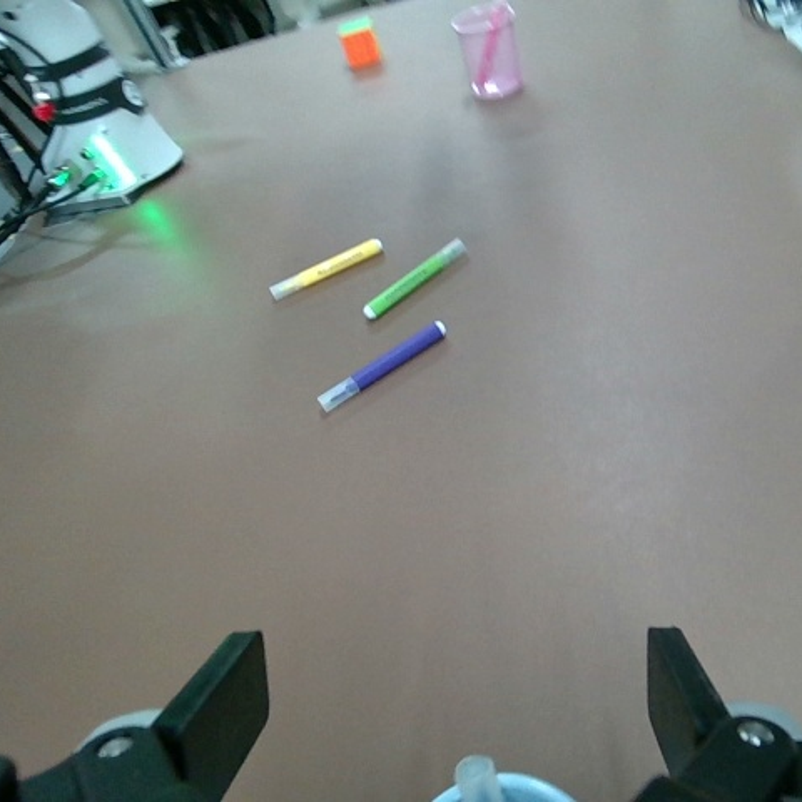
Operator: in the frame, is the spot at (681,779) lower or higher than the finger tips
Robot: Lower.
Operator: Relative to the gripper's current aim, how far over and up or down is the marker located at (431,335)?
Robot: Left 47 mm; up 72 mm.
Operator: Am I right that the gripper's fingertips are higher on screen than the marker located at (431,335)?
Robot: No.
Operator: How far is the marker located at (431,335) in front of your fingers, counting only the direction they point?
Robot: Roughly 441 mm.
